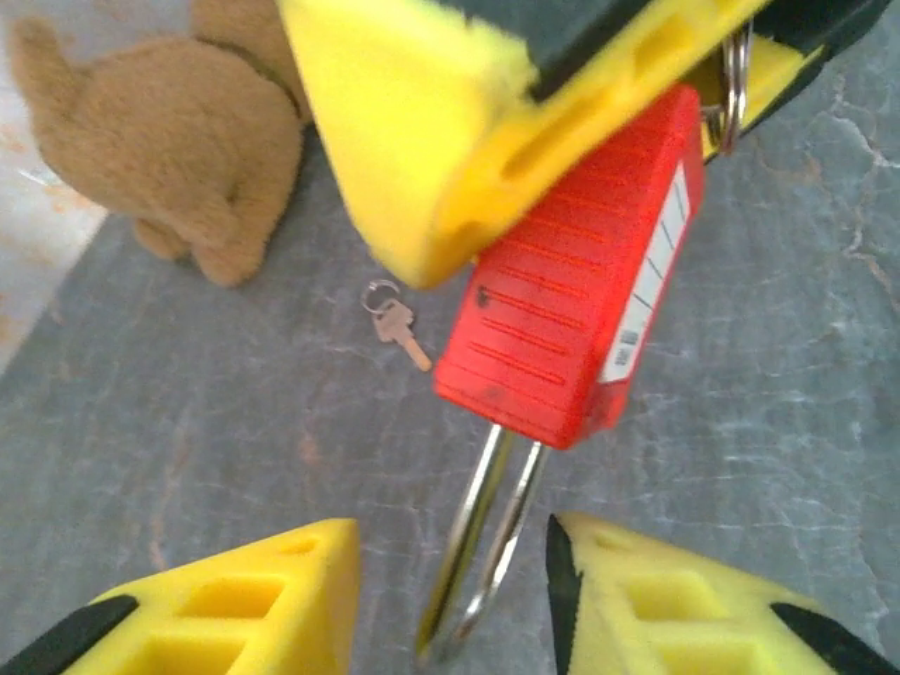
(1) Which of the key at (391, 319) or the red lock at (564, 296) could be slid left, as the camera sees it, without getting any closer to the other?
Options: the key | the red lock
Solution: the key
(2) Is `depth(the red lock at (564, 296)) - depth(the key at (391, 319))` negative or positive?
Options: positive | negative
Solution: negative
